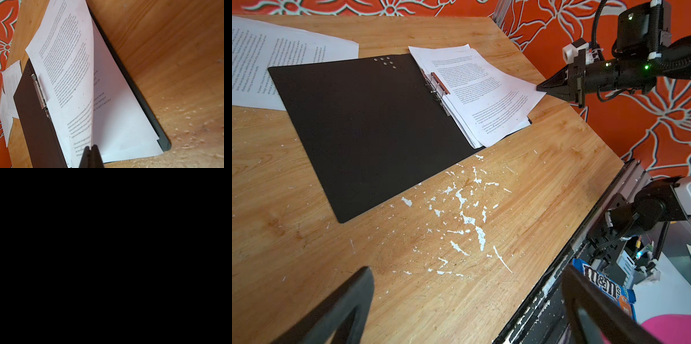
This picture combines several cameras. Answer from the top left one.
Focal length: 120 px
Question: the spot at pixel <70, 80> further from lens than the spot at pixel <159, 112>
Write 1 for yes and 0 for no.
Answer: 1

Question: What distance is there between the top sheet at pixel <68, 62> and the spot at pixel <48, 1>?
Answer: 14.6 cm

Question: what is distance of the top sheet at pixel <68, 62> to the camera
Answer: 22.0 cm

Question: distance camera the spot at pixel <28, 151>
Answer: 41.4 cm

